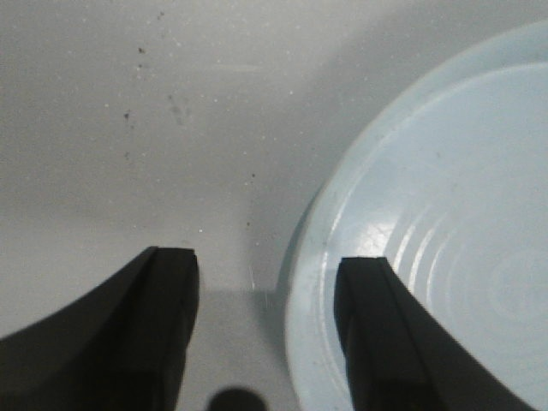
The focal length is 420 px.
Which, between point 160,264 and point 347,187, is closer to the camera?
point 160,264

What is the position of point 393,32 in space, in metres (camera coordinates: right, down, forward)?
(0.039, -0.050, 0.137)

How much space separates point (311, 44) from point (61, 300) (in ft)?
0.397

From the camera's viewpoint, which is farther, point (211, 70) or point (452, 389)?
point (211, 70)

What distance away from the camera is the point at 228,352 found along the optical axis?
156mm

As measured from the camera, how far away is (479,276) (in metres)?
0.158

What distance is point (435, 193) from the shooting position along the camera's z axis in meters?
0.150

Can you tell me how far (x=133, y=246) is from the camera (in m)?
0.144

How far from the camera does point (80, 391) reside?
6.3cm

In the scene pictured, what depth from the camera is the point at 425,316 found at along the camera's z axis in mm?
90

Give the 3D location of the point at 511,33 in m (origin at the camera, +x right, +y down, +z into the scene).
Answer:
(0.079, -0.051, 0.141)

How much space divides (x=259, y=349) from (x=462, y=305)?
0.258 feet

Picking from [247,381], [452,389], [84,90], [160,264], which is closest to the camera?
[452,389]

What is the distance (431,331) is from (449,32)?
10.0 cm

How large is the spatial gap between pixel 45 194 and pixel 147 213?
33 millimetres

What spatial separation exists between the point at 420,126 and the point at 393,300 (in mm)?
71

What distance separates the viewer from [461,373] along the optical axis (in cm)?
7.2

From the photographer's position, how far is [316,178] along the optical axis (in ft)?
0.476

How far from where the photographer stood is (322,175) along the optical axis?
0.476 ft

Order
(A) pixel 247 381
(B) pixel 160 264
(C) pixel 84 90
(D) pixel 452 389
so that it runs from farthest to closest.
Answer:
(A) pixel 247 381, (C) pixel 84 90, (B) pixel 160 264, (D) pixel 452 389

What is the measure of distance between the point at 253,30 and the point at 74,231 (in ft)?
0.290

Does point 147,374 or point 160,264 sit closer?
point 147,374

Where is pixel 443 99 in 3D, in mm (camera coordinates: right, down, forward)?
(57, -29, 143)
